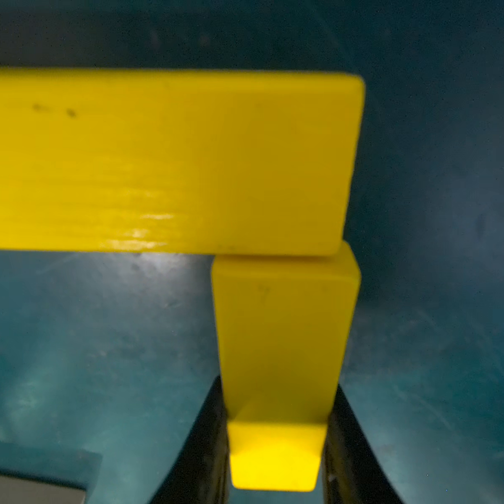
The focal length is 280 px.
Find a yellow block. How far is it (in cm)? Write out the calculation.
Pixel: (282, 340)
Edges: (222, 377), (341, 365)
Span in the image = sqrt((341 - 222)**2 + (377 - 365)**2) = 120 px
Physical span ~ 3.0 cm
Distance = focal length * physical span / span in the image = 280 * 3.0 / 120 = 7.0 cm
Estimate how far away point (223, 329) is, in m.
0.06
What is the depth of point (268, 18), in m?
0.05
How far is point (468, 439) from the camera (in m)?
0.11
